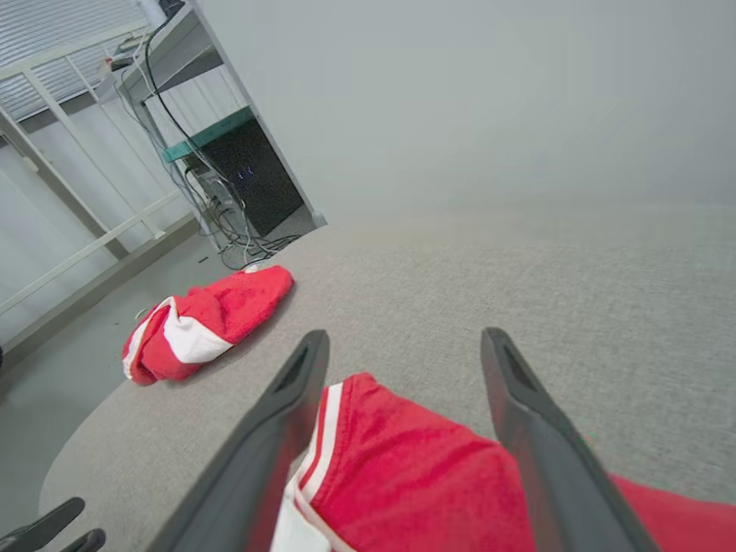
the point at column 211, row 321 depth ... 14 in.
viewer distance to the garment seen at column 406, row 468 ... 7 in.
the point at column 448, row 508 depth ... 6 in.
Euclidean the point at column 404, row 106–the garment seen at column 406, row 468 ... 26 in.
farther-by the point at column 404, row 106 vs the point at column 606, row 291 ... 19 in.
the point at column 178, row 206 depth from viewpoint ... 89 in.
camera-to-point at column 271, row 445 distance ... 3 in.
